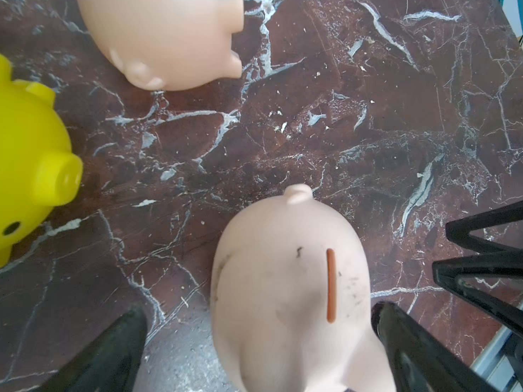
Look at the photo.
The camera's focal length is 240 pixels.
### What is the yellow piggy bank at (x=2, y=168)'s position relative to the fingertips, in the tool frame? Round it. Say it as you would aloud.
Left by twelve centimetres, up by four centimetres, forward by three centimetres

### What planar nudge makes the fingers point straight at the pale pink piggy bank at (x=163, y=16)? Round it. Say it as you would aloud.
Left by five centimetres, up by ten centimetres

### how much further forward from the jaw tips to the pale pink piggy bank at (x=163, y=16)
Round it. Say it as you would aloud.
Nine centimetres

